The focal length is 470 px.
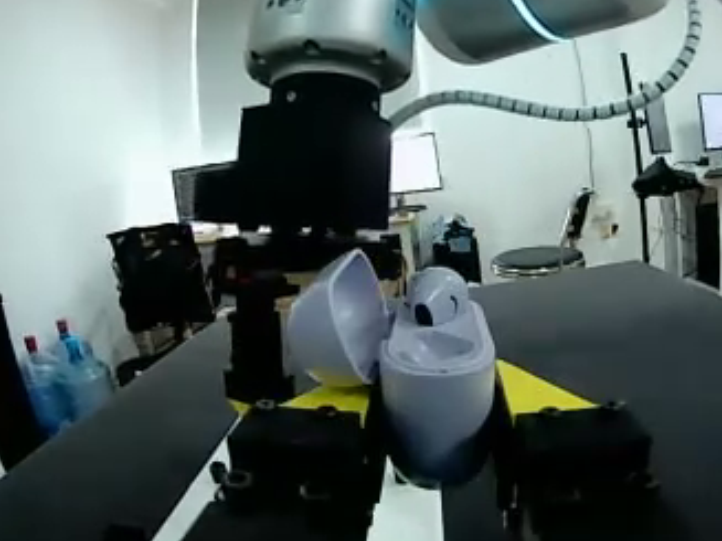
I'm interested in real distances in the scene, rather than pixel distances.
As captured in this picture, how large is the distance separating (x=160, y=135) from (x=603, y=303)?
316.6cm

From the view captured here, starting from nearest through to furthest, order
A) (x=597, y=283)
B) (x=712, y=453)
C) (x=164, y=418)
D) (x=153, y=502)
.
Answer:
(x=712, y=453) < (x=153, y=502) < (x=164, y=418) < (x=597, y=283)

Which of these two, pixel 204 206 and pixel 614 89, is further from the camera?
pixel 614 89

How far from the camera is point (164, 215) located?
9.963 feet

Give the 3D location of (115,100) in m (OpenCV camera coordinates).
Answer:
(-1.591, -0.977, 2.510)

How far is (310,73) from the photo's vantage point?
0.213 metres

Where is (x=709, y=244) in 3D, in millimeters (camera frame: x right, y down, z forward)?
(1899, -71, 2041)

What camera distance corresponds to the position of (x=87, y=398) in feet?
5.156

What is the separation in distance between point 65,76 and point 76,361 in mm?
1542

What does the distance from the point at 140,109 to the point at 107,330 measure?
1.437m

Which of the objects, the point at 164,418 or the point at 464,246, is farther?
the point at 464,246

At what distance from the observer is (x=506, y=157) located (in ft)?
8.878

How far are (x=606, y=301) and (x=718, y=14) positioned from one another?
10.274ft

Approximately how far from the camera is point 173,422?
1.240 feet

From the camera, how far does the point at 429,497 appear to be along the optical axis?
0.241 meters

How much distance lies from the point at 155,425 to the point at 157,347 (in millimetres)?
2400

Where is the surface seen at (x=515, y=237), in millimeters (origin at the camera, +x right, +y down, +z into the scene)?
(956, -194, 2778)

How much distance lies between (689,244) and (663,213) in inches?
10.08

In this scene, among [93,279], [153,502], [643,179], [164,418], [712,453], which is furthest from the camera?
[93,279]

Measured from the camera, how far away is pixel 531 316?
0.517m

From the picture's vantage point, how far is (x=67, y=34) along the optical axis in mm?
2012

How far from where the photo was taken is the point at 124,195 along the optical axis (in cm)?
263.4

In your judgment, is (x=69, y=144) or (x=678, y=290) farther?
(x=69, y=144)
